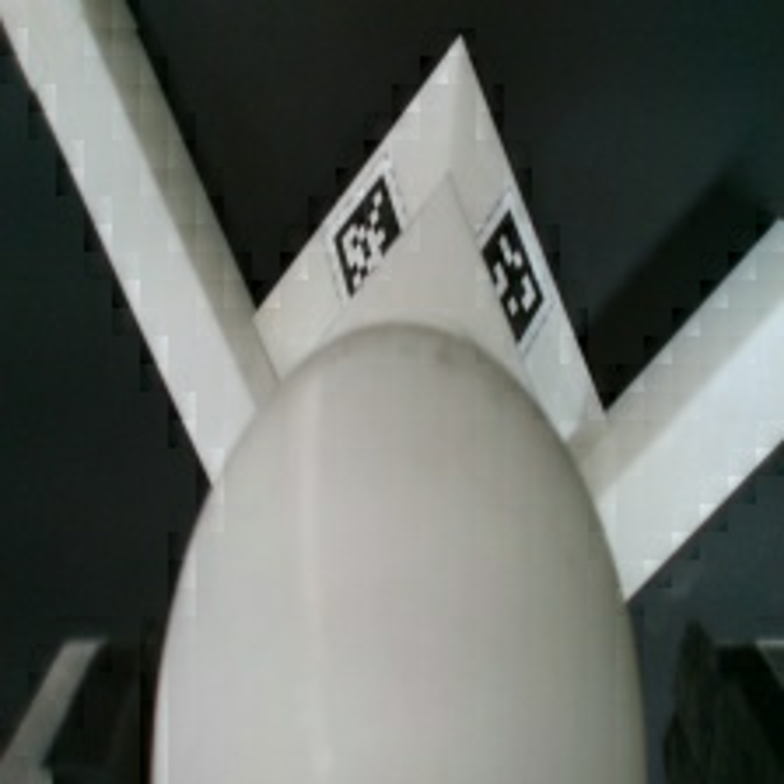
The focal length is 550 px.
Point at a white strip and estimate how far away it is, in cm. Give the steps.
Location: (110, 117)
Edge pixels: (104, 241), (206, 196)
Size in the image = √((206 − 104)² + (241 − 196)²) = 111 px
True size ≈ 3.3 cm
Depth = focal length × true size / size in the image = 550 × 3.3 / 111 = 16.4 cm
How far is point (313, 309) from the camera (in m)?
0.181
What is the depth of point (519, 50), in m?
0.178
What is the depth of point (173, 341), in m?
0.166
